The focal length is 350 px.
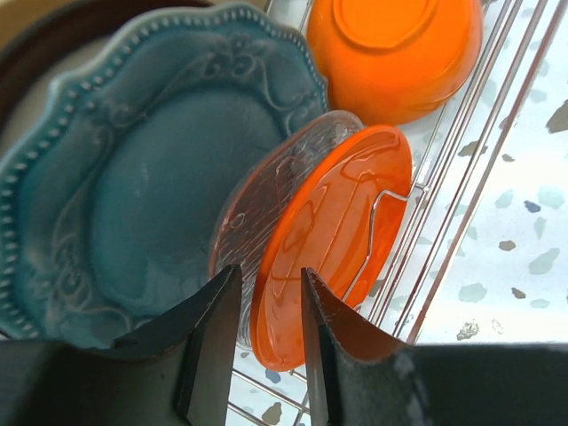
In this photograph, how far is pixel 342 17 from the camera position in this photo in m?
0.194

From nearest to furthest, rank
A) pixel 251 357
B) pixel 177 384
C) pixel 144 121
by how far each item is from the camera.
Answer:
pixel 177 384 → pixel 144 121 → pixel 251 357

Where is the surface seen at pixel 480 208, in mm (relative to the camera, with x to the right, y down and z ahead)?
(140, -6, 251)

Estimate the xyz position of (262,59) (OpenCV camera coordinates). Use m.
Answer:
(-0.013, -0.076, 0.168)

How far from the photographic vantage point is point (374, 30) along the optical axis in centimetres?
18.8

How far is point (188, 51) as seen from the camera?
134mm

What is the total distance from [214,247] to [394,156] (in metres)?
0.111

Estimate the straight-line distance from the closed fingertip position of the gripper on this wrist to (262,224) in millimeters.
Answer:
28

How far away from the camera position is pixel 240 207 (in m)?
0.152

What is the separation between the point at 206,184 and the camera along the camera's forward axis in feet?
0.604

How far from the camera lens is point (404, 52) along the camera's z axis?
189 millimetres

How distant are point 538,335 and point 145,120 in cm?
28.7

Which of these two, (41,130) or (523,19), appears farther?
(523,19)

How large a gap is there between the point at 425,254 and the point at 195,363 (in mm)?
230

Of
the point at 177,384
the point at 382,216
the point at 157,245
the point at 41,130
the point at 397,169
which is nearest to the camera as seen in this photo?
the point at 177,384

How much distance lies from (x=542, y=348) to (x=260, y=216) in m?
0.137

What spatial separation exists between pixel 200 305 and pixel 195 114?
0.100 metres

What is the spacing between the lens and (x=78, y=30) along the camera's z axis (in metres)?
0.132

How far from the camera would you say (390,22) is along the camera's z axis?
7.31 inches

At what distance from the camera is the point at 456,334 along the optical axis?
26.0 centimetres

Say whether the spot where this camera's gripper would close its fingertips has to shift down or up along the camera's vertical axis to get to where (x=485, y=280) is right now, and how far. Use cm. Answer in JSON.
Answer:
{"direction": "down", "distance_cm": 2.3}

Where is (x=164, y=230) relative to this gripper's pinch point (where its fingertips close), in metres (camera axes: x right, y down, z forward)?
(-0.055, -0.017, 0.027)

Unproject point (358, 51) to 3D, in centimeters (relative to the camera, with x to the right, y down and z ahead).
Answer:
(3.9, -9.3, 19.5)

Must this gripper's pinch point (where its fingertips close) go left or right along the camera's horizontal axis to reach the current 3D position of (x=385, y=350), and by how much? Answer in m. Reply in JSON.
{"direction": "right", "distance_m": 0.027}

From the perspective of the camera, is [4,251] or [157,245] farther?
[157,245]

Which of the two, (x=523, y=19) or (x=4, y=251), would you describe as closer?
(x=4, y=251)

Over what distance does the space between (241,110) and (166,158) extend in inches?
1.99
